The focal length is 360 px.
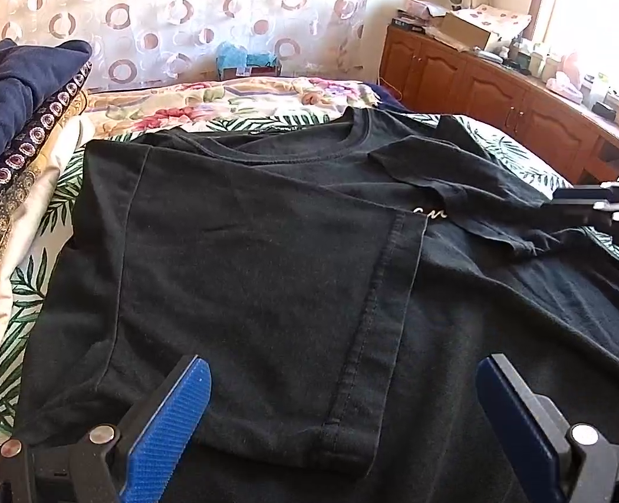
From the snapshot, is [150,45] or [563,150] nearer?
[563,150]

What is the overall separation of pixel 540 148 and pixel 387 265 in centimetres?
134.5

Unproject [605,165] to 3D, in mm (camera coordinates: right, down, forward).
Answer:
(1007, -312, 928)

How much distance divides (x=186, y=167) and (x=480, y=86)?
1.563 meters

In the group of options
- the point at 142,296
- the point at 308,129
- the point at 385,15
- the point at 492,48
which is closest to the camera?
the point at 142,296

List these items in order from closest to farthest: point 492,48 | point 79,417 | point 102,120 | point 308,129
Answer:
point 79,417, point 308,129, point 102,120, point 492,48

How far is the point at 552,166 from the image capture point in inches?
44.87

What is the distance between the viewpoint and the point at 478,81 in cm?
137.9

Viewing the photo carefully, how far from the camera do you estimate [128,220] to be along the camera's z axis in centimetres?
19.9

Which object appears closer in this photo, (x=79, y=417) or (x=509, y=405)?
(x=509, y=405)

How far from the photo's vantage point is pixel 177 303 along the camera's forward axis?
168mm

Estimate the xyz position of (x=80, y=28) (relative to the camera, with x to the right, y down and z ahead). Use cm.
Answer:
(-114.7, -109.3, 127.5)

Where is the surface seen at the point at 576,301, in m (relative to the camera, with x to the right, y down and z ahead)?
(0.182, 0.033, 0.201)

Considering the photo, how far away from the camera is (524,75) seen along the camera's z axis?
1262 millimetres

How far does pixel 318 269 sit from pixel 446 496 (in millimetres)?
129

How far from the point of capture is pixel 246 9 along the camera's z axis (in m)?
1.557

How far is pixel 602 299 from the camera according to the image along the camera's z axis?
204 mm

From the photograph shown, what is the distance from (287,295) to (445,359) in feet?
0.275

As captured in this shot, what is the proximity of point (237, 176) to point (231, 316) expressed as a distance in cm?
11.2

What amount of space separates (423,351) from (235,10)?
193.0 cm

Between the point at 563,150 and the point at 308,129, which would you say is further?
the point at 563,150

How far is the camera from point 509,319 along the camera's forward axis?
182mm

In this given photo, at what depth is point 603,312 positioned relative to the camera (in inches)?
7.67
